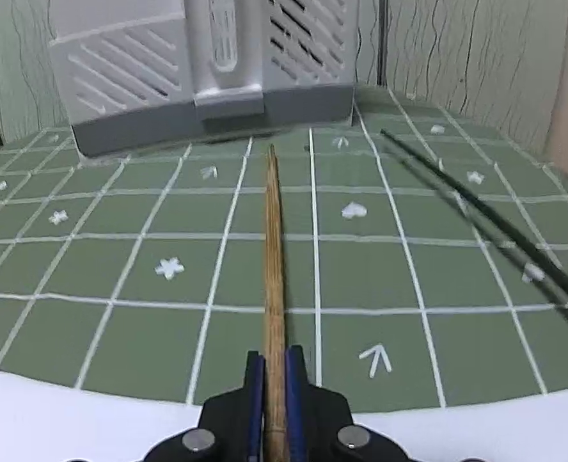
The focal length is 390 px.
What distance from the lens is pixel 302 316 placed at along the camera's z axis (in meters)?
0.17

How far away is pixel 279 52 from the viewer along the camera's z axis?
286 millimetres

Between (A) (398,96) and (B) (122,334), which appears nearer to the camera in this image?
(B) (122,334)

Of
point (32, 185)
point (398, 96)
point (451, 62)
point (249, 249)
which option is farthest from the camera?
point (451, 62)

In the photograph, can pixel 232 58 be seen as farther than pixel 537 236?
Yes

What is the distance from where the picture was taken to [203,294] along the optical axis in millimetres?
178

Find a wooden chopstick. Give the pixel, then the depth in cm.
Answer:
(273,253), 18.4 cm

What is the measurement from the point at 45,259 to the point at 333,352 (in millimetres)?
171

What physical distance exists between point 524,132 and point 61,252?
0.92 metres

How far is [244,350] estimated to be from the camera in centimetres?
15.4

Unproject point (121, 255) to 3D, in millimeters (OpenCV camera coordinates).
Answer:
(-88, 12, 202)

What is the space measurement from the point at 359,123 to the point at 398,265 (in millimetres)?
198

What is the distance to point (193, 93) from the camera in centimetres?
28.9

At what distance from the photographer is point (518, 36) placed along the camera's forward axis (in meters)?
0.64

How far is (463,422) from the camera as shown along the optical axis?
0.409 feet

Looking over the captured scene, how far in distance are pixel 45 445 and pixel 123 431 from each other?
3.4 cm

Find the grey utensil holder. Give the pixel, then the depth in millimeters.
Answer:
(200,55), 276 millimeters

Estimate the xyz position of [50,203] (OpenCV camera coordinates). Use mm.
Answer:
(-170, -24, 251)

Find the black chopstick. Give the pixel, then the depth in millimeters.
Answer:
(503, 223), 205 millimeters

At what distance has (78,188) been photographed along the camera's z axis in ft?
0.87
